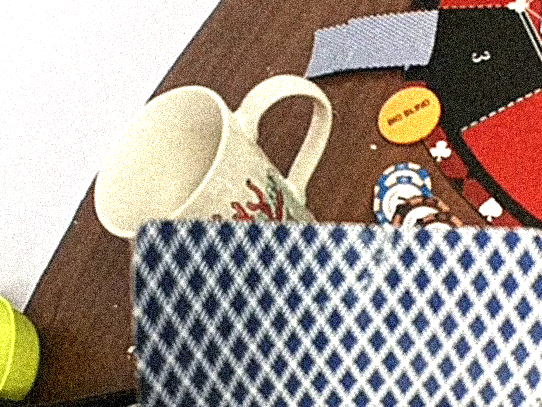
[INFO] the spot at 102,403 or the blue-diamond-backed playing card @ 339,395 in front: The blue-diamond-backed playing card @ 339,395
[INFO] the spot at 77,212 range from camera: 53.7 centimeters
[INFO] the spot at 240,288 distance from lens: 6.5 centimeters
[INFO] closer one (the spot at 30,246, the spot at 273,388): The spot at 273,388
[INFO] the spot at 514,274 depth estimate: 6.2 centimeters
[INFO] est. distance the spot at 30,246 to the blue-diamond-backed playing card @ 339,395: 52.3 centimeters
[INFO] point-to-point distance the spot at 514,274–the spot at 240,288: 3.5 centimeters
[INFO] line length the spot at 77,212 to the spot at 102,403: 23.6 centimeters
